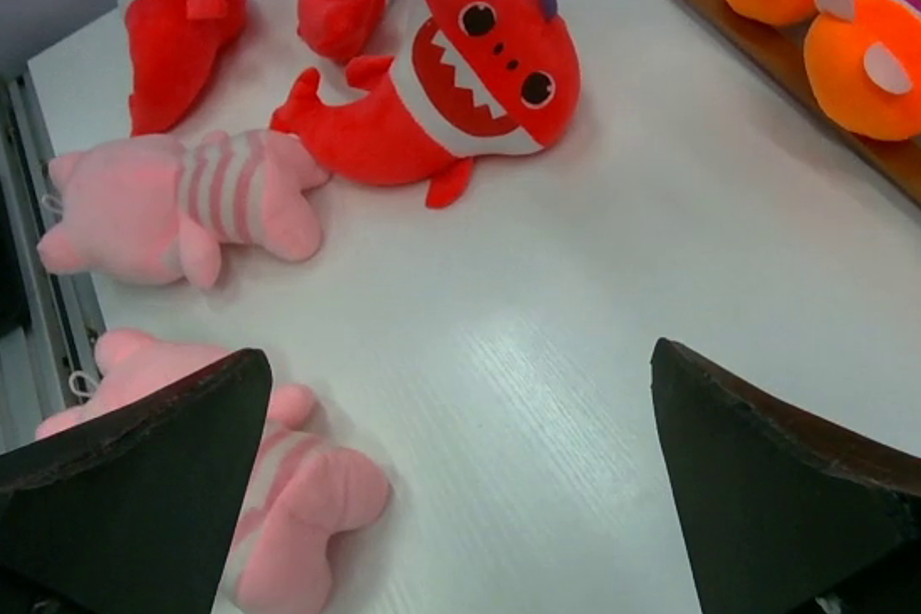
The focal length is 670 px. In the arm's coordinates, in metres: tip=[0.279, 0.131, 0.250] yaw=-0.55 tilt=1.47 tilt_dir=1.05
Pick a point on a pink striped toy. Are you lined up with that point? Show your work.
Pink striped toy: at (151, 203)
Spot straight below the gripper: (561, 557)
Offset right in the image ≈ -0.250 m
Offset up in the image ≈ 0.216 m
Image right, in the arm's axes = (cos(yaw), sin(yaw)) = (cos(-0.55), sin(-0.55)) = (0.853, -0.523)
Image up, in the arm's axes = (-sin(yaw), cos(yaw)) = (0.523, 0.853)
Move = offset right * image right + offset up * image up = -0.250 * (0.853, -0.523) + 0.216 * (0.523, 0.853) = (-0.100, 0.315) m
Goal = tip + move = (0.279, 0.131) + (-0.100, 0.315) = (0.179, 0.446) m
Length of the move = sqrt((-0.100)^2 + 0.315^2) = 0.330 m
Lined up (within 0.02 m)? 0.330 >= 0.02, so no
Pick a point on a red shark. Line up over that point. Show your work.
Red shark: at (487, 81)
Spot straight below the gripper: (561, 557)
Offset right in the image ≈ -0.019 m
Offset up in the image ≈ 0.265 m
Image right, in the arm's axes = (cos(yaw), sin(yaw)) = (cos(-0.55), sin(-0.55)) = (0.853, -0.523)
Image up, in the arm's axes = (-sin(yaw), cos(yaw)) = (0.523, 0.853)
Move = offset right * image right + offset up * image up = -0.019 * (0.853, -0.523) + 0.265 * (0.523, 0.853) = (0.122, 0.236) m
Goal = tip + move = (0.279, 0.131) + (0.122, 0.236) = (0.401, 0.367) m
Length of the move = sqrt(0.122^2 + 0.236^2) = 0.266 m
Lined up already (within 0.02 m)? 0.266 >= 0.02, so no
